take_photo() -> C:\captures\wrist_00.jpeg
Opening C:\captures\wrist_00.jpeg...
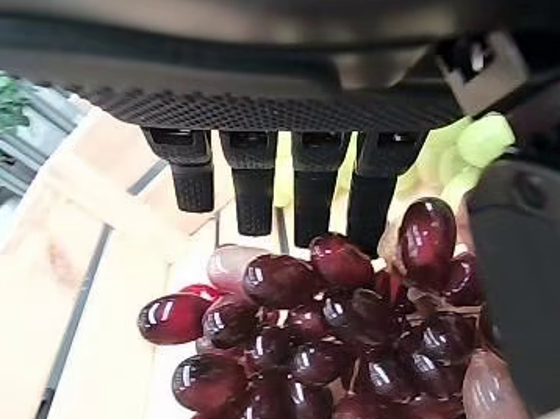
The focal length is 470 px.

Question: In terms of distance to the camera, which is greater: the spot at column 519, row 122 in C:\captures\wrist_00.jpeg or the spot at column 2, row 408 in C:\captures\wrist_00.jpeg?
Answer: the spot at column 2, row 408 in C:\captures\wrist_00.jpeg

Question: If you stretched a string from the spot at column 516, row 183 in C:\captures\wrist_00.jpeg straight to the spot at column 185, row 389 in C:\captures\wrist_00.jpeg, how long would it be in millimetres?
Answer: 138 mm

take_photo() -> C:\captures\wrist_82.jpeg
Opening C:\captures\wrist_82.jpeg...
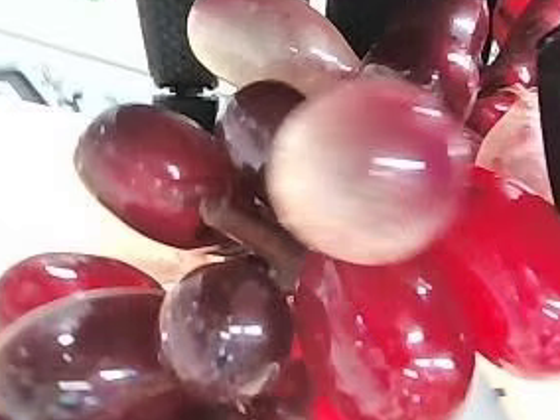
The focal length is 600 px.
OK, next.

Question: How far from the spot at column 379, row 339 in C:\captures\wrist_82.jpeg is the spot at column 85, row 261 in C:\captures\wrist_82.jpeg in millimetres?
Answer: 54 mm

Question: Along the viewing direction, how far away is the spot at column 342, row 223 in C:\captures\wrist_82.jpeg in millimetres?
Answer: 62 mm

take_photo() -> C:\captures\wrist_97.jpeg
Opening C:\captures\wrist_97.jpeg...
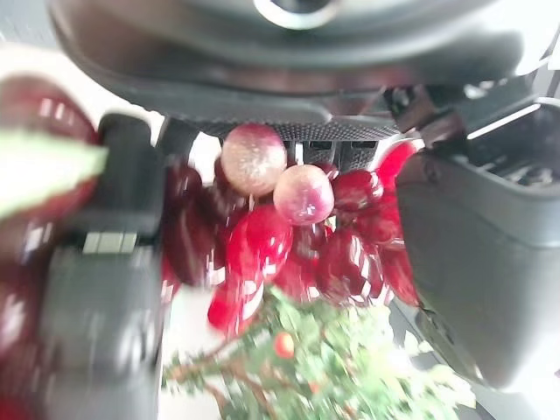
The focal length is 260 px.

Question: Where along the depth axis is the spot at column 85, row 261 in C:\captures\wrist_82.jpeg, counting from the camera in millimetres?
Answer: 101 mm

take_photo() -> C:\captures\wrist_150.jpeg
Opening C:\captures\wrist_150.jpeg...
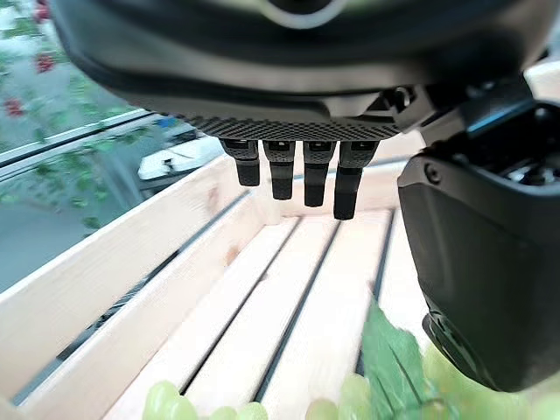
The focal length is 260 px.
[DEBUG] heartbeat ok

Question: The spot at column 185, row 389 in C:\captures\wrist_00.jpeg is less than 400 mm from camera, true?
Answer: yep

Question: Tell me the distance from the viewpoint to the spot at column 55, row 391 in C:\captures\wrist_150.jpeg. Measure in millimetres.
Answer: 184 mm

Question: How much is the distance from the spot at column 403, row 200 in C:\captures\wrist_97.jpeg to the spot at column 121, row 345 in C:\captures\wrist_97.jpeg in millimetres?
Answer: 82 mm

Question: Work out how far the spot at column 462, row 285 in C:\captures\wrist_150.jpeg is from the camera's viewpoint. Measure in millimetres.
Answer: 71 mm

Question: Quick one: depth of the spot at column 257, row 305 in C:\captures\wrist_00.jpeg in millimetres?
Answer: 177 mm

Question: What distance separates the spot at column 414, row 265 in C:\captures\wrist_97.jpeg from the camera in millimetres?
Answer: 82 mm

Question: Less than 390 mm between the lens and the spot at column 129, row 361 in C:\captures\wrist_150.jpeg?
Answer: yep

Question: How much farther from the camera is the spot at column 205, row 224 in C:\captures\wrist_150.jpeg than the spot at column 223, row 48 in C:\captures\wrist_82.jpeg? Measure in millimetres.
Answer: 236 mm

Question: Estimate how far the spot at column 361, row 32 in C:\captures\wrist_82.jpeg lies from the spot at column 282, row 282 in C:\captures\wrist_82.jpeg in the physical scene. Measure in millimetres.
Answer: 55 mm

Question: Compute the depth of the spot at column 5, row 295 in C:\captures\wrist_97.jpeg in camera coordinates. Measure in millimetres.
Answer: 62 mm

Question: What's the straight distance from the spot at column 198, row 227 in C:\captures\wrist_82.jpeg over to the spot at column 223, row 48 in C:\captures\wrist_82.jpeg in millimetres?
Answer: 26 mm

